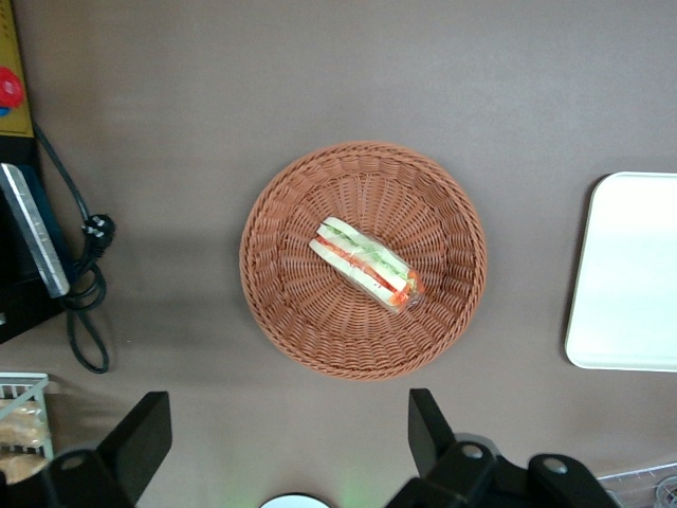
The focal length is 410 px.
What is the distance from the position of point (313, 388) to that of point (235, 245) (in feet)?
0.762

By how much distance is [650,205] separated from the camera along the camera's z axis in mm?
509

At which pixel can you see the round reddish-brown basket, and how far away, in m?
(296, 308), 0.546 m

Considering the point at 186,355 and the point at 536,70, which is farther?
the point at 186,355

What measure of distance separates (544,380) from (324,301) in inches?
13.01

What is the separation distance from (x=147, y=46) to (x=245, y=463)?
1.922 feet

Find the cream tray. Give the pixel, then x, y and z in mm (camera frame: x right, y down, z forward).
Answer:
(629,275), at (377, 21, 532)

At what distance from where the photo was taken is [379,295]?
1.389ft

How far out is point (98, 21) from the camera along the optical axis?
1.574 ft

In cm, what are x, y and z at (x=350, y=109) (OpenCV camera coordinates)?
(1.1, -18.1, 49.5)

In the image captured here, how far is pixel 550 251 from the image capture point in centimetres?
53.0

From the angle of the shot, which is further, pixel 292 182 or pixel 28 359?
pixel 28 359

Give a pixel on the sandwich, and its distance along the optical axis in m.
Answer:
(367, 261), 0.437 m

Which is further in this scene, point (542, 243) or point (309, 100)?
point (542, 243)

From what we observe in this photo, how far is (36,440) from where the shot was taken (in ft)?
1.877

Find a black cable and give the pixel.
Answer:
(84, 287)

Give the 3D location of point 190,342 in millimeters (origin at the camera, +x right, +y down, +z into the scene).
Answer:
(-211, 116, 575)

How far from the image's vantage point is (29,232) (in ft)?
1.432

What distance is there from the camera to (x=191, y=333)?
57.1 centimetres

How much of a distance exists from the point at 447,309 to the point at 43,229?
0.477 m

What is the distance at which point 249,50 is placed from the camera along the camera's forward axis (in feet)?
1.582
